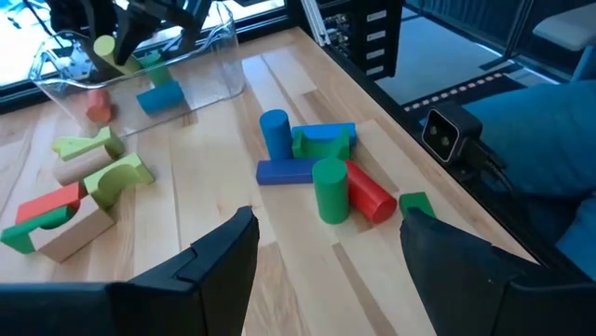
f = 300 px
Input: For this frame, decide whether the end effector is aligned with the green cylinder at (328, 189) to within 1 inch.
Output: Nope.
Input: how far do the fingers have to go forward to get to the green cylinder at (328, 189)
Output: 5.1 inches.
